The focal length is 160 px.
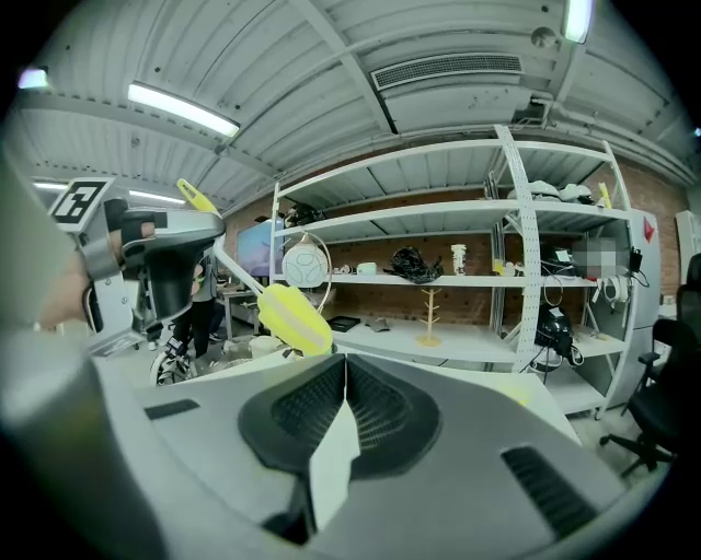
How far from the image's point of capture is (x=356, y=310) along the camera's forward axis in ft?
6.155

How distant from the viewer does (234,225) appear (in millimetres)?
3448

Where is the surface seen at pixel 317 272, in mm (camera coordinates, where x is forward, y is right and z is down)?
(450, -87, -7)

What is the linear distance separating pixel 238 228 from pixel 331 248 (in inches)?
109.46

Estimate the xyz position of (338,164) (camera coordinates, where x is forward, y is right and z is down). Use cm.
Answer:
(204.7, -13.3, -154.5)

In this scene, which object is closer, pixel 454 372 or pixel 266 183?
pixel 454 372

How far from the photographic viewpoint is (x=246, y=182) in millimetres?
2908

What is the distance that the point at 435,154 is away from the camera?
0.923 meters

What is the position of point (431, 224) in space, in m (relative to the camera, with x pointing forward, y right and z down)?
(1.247, 0.678, -0.418)

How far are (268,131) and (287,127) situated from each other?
283mm

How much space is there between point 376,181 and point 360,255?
80.3 centimetres

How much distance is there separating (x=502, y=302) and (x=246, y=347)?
2.620 meters

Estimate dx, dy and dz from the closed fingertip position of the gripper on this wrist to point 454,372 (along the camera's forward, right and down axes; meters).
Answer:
(0.288, 0.315, 0.231)

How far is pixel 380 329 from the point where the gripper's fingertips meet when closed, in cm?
117.3

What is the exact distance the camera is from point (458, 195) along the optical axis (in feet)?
4.352

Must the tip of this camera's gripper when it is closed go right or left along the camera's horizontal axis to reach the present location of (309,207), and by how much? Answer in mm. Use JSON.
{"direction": "left", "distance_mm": 394}

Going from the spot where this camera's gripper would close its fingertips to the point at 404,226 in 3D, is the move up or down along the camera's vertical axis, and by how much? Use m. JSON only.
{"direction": "up", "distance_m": 0.473}

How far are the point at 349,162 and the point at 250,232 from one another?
1.730 metres

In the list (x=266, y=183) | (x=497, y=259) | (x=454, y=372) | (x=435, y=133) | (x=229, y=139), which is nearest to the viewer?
(x=454, y=372)

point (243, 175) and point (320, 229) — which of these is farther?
point (243, 175)

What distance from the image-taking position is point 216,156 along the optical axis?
6.378 ft

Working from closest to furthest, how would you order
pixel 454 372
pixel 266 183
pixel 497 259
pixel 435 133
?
pixel 454 372 < pixel 497 259 < pixel 435 133 < pixel 266 183

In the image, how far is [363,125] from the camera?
5.521 feet

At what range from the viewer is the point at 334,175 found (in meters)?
1.243

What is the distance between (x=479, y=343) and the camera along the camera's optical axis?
87.3 centimetres

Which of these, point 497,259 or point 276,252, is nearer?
point 497,259

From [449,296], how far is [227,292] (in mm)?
2944
